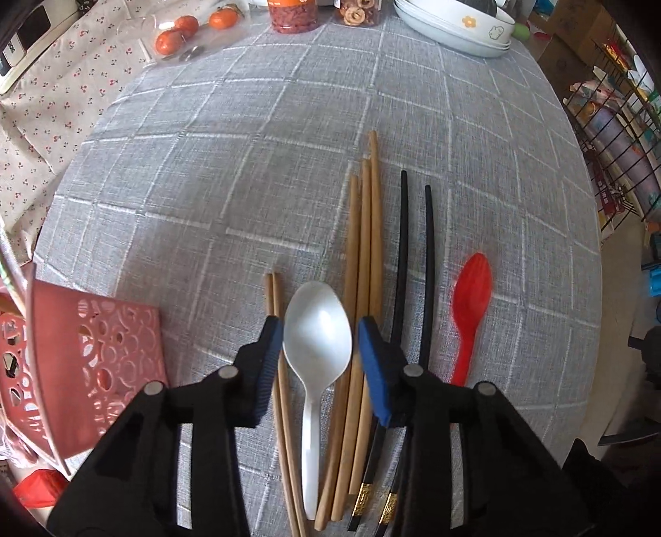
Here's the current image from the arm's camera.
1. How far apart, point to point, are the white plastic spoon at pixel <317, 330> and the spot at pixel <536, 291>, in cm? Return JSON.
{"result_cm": 16.0}
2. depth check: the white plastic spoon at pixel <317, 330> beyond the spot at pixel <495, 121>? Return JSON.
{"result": false}
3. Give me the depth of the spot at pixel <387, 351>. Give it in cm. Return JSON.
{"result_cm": 8.9}
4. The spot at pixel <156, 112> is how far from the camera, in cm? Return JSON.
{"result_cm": 17.8}
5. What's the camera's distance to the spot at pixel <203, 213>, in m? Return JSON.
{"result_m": 0.150}
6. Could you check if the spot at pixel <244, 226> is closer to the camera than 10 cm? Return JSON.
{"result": false}
